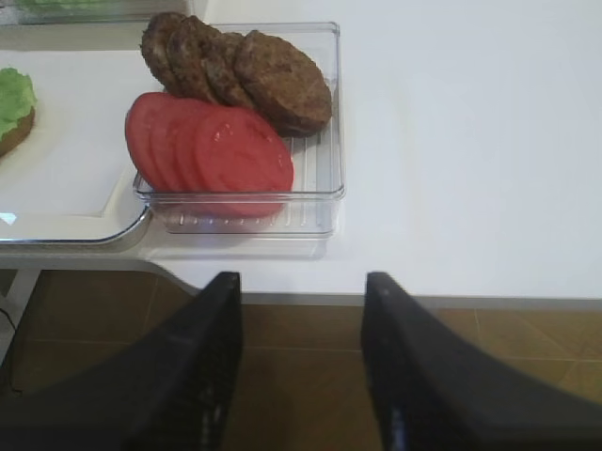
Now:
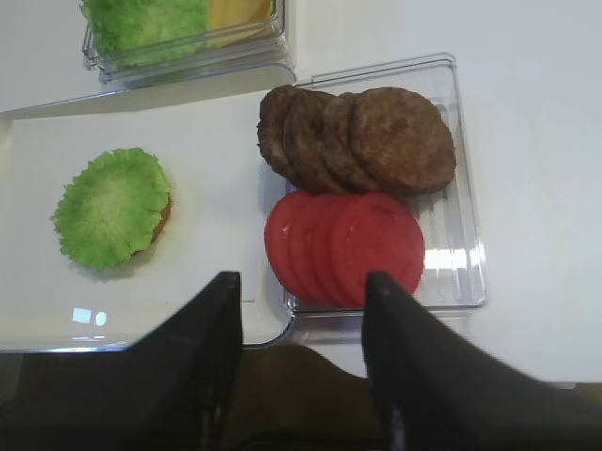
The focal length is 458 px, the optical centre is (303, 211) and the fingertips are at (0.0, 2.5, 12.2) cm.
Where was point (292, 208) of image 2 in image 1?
[160, 101]
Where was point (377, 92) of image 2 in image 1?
[267, 36]
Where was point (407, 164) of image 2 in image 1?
[286, 94]
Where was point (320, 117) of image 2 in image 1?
[209, 41]
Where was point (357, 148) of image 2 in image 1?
[240, 67]
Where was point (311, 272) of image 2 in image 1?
[171, 160]
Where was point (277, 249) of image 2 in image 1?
[138, 134]
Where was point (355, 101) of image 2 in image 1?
[245, 39]
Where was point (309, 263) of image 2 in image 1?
[170, 151]
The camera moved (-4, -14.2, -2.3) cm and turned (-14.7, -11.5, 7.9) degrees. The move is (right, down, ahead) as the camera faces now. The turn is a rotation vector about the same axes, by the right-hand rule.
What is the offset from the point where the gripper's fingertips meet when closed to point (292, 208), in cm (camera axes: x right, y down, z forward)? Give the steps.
Same point in image 1: (160, 101)
Lens distortion: small
With the camera's turn undone = (160, 101) rotated by (14.7, 11.5, -7.9) degrees = (225, -9)
Shift in y = -9 − 208 = -217 px
Pixels from centre = -9 − 211 = -220 px
Depth = (focal length × move down − pixels from centre × move ahead) / shift = (458 × (-14.2) − (-220) × (-2.3)) / (-217) = (-6503.6 − 506) / (-217) = -7009.6 / (-217) = 32.3 cm
Right of the camera = (x − centre x) × depth / focal length = (292 − 303) × 32.3 / 458 = -0.8 cm
Down from the camera = (y − centre y) × depth / focal length = (208 − 211) × 32.3 / 458 = -0.2 cm
From the fingertips = (right, down, depth) − fingertips = (-0.8, -0.2, 32.3) − (0.0, 2.5, 12.2) = (-0.8, -2.7, 20.1) cm
Between the fingers? no
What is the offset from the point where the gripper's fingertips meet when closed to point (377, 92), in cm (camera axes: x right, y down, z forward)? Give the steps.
Same point in image 1: (267, 36)
Lens distortion: small
With the camera's turn undone = (267, 36) rotated by (14.7, 11.5, -7.9) degrees = (325, -115)
Shift in y = -115 − 92 = -207 px
Pixels from centre = -115 − 211 = -326 px
Depth = (focal length × move down − pixels from centre × move ahead) / shift = (458 × (-14.2) − (-326) × (-2.3)) / (-207) = (-6503.6 − 749.8) / (-207) = -7253.4 / (-207) = 35.0 cm
Right of the camera = (x − centre x) × depth / focal length = (377 − 303) × 35.0 / 458 = 5.7 cm
Down from the camera = (y − centre y) × depth / focal length = (92 − 211) × 35.0 / 458 = -9.1 cm
From the fingertips = (right, down, depth) − fingertips = (5.7, -9.1, 35.0) − (0.0, 2.5, 12.2) = (5.7, -11.6, 22.8) cm
Between the fingers? no
